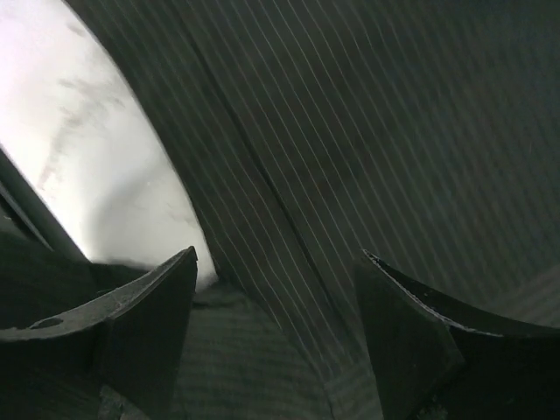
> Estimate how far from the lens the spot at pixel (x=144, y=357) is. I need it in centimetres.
9.2 cm
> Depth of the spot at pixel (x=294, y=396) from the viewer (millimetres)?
330 mm
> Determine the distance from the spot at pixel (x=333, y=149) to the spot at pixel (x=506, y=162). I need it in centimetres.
15.7 cm
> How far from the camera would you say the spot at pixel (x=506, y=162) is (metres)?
0.309 m
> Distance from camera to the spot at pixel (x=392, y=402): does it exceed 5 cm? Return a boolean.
true
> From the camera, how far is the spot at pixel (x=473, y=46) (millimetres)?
311 mm
